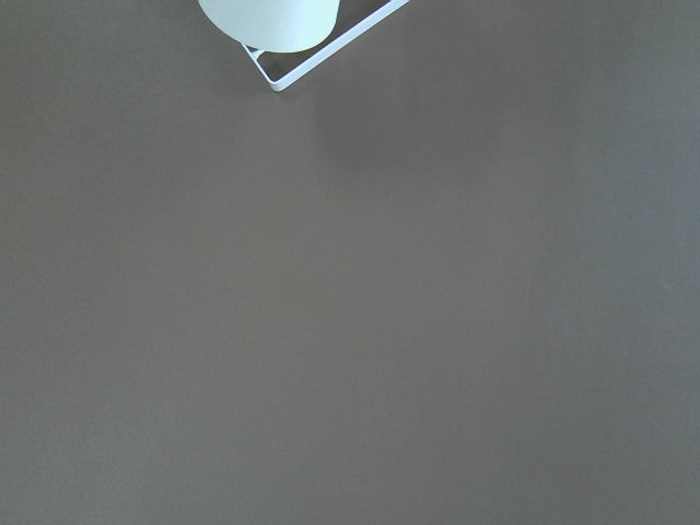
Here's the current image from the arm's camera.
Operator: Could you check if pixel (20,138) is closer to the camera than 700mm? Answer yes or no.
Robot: Yes
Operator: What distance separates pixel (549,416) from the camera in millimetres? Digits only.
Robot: 313
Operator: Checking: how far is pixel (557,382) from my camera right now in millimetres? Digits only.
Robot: 314
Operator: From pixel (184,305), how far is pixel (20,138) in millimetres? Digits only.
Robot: 146
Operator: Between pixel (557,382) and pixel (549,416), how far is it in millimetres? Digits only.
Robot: 21
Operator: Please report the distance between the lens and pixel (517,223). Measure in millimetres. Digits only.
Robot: 317
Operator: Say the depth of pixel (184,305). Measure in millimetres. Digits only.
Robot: 313
